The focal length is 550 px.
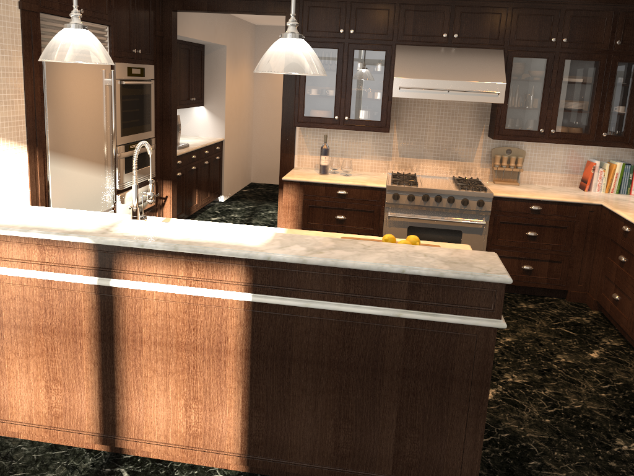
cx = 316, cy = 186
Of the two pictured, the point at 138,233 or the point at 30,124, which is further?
the point at 30,124

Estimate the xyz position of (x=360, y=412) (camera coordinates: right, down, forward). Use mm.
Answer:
(182, 955, 2310)

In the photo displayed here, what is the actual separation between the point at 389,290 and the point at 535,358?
6.89ft

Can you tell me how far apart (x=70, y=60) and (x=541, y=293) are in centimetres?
425

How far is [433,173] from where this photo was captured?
5358mm

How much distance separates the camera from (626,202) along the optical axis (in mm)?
4586

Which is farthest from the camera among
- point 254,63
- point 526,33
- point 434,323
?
point 254,63

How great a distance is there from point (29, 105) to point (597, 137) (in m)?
4.51

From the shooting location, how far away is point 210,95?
7563 mm

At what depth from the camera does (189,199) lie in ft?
21.6

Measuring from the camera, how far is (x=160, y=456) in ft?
8.45

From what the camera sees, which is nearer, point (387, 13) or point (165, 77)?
point (387, 13)

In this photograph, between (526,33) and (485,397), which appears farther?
(526,33)

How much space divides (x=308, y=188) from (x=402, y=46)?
1524 millimetres

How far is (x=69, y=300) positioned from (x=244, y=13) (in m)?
3.71

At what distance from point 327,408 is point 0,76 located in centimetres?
270

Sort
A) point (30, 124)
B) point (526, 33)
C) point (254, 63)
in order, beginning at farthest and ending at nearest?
point (254, 63)
point (526, 33)
point (30, 124)

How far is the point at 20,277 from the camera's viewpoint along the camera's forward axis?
2409 mm

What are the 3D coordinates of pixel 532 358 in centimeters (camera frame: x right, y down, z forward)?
(147, 118, 373)

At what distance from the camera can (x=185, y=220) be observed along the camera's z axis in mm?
3329

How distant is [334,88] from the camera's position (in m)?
5.06

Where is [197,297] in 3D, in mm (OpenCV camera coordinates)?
(-503, 467, 2306)

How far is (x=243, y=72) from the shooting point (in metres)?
8.33
